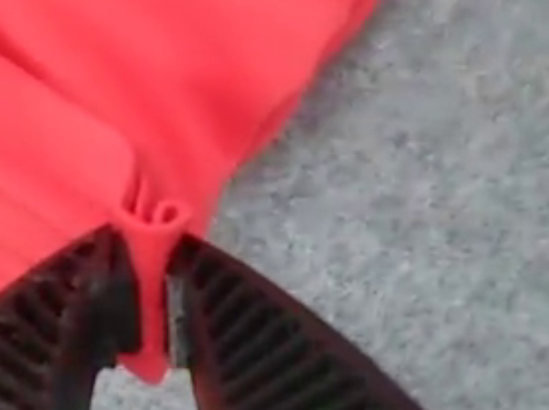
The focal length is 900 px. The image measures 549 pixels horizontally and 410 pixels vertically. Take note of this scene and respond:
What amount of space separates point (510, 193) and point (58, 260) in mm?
88

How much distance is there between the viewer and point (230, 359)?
107 millimetres

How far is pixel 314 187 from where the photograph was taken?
6.44 inches

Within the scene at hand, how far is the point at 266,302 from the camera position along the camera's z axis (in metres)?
0.117

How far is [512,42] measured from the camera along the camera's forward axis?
0.521ft

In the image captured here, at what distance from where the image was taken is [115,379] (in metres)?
0.172

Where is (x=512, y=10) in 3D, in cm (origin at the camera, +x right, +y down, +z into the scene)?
(4.1, -3.3, 15.6)

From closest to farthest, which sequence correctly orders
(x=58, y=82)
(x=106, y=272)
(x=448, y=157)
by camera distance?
(x=106, y=272) < (x=58, y=82) < (x=448, y=157)

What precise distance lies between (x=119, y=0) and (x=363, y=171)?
0.054m

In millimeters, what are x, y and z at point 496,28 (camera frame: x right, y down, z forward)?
(38, -30, 157)

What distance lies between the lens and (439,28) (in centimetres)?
15.6

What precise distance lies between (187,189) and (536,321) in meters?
0.077

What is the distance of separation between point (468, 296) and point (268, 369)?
3.24 inches

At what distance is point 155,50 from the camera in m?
0.142

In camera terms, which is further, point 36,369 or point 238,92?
point 238,92

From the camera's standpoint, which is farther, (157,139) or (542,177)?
(542,177)

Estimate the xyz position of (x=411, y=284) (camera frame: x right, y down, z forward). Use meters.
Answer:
(0.026, 0.015, 0.175)

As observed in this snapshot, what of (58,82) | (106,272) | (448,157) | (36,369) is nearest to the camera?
(36,369)

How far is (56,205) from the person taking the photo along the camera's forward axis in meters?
0.148

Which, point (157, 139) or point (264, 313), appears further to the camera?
point (157, 139)

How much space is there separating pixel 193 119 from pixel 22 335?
0.052m

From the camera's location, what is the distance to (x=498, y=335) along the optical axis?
0.183 meters
